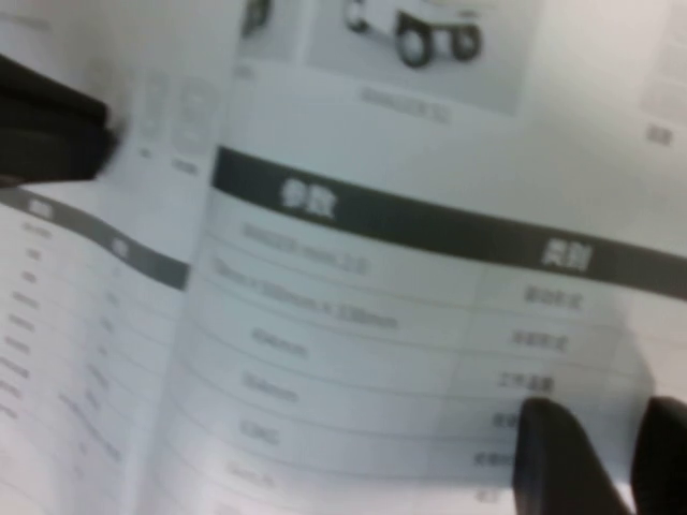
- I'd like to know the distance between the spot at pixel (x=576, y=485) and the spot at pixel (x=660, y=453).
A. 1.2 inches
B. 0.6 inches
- A
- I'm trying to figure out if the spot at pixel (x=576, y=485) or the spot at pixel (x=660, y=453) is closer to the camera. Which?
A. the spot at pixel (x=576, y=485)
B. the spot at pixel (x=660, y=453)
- A
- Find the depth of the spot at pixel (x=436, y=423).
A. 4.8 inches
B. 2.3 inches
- A
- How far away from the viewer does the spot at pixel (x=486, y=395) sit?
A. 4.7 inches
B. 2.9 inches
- A
